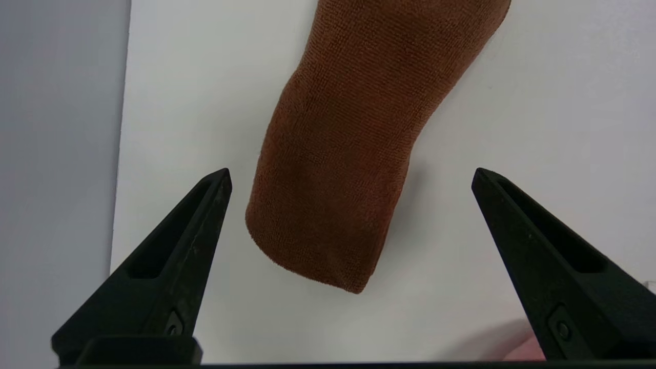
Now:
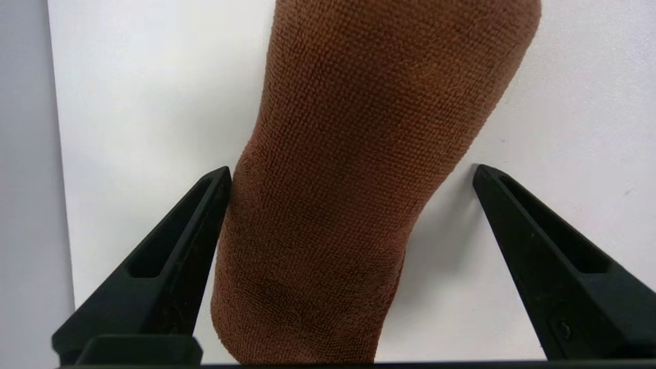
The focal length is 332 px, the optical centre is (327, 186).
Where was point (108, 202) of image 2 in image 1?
[155, 142]
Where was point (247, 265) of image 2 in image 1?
[285, 169]
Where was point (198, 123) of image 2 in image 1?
[245, 71]
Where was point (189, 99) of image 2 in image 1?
[240, 51]
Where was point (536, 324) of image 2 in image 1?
on the gripper
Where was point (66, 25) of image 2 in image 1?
out of view
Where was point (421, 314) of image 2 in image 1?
[417, 244]
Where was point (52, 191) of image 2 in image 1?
[109, 127]
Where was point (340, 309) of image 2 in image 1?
[355, 207]
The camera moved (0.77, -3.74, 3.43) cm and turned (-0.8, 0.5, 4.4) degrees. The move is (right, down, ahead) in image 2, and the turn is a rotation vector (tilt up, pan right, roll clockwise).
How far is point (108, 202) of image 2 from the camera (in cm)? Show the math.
Same point in image 1: (155, 142)
Lens distortion: small
Without the rotation = (155, 142) rotated by (0.8, -0.5, -4.4) degrees = (148, 151)
Parallax in y = 151 - 202 = -51 px
Pixels from centre = 151 - 186 = -35 px
Depth = (focal length * move down - pixels from centre * move ahead) / parallax = (332 * (-3.74) - (-35) * 3.43) / (-51) = (-1241.68 - (-120.05)) / (-51) = -1121.63 / (-51) = 22.0 cm
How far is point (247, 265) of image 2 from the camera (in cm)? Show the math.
Same point in image 1: (285, 169)
Lens distortion: small
Without the rotation = (285, 169) rotated by (0.8, -0.5, -4.4) degrees = (281, 168)
Parallax in y = 168 - 265 = -97 px
Pixels from centre = 168 - 186 = -18 px
Depth = (focal length * move down - pixels from centre * move ahead) / parallax = (332 * (-3.74) - (-18) * 3.43) / (-97) = (-1241.68 - (-61.74)) / (-97) = -1179.94 / (-97) = 12.2 cm
